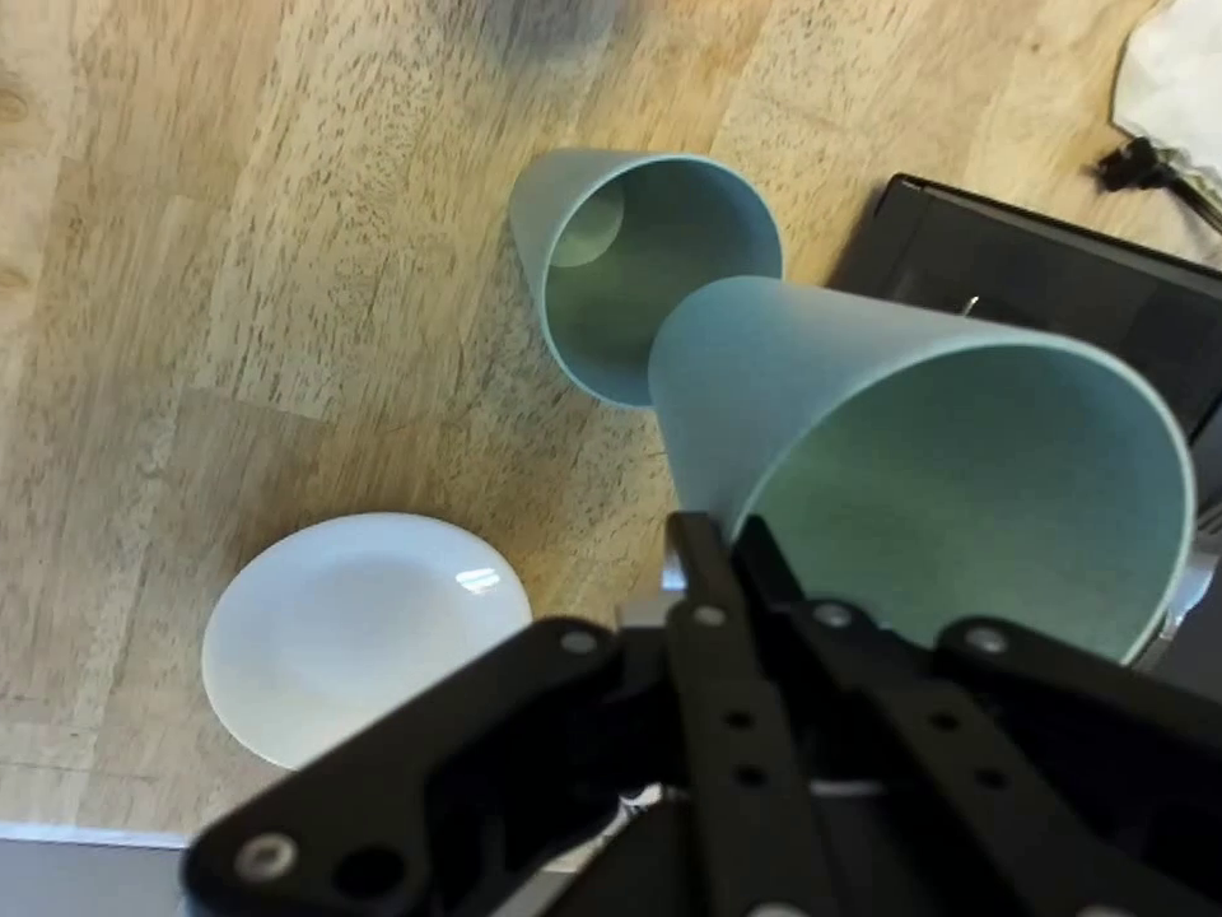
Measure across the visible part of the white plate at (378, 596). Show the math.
Real size ≈ 16.2 cm
Edges: (211, 703), (476, 537)
Size in the image = √((476 − 211)² + (703 − 537)²) = 313 px
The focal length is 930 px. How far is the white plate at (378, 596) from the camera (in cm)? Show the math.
Distance from the camera = focal length × real size ÷ size in the image = 930 × 16.2 ÷ 313 = 48.1 cm
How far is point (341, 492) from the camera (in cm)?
46.5
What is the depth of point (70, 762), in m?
0.495
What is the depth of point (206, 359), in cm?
41.7
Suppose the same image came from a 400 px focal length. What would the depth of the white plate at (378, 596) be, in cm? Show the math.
Distance from the camera = focal length × real size ÷ size in the image = 400 × 16.2 ÷ 313 = 20.7 cm
